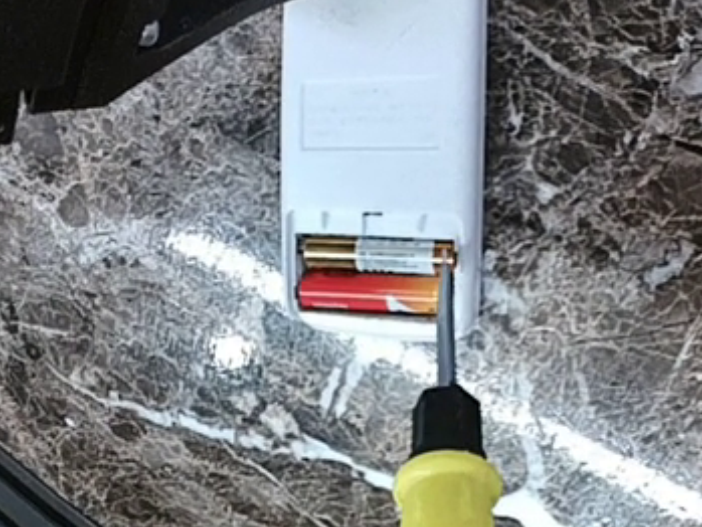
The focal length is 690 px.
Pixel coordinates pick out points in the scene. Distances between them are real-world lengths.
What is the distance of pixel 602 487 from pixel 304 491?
9.8cm

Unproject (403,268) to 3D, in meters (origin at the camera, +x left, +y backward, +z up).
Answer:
(-0.014, -0.180, -0.001)

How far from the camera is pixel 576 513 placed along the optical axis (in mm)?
185

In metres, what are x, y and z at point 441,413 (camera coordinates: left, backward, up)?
(-0.016, -0.119, -0.026)

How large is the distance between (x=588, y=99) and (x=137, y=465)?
0.676 ft

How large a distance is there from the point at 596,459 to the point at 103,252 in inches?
7.08

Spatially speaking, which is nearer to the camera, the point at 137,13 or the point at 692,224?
the point at 137,13

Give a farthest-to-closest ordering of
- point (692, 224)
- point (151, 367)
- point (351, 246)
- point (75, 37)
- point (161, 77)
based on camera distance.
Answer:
point (151, 367)
point (161, 77)
point (351, 246)
point (692, 224)
point (75, 37)

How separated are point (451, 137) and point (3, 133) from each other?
102 millimetres

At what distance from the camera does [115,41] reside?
0.12 m

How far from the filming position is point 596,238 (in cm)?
17.1

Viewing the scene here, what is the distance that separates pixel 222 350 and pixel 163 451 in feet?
0.17

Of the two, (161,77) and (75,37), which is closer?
(75,37)

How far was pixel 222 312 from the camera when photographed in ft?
0.73

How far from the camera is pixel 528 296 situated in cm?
18.1

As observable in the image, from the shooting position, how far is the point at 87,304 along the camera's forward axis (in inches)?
9.77

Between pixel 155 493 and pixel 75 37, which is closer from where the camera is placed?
pixel 75 37

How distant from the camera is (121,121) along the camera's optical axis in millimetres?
227

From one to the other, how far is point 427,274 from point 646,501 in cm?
9.1

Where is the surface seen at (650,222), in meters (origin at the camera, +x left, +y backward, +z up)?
(-0.076, -0.165, 0.012)

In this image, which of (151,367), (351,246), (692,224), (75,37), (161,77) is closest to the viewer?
(75,37)

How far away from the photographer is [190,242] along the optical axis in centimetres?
22.3

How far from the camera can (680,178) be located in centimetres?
16.0
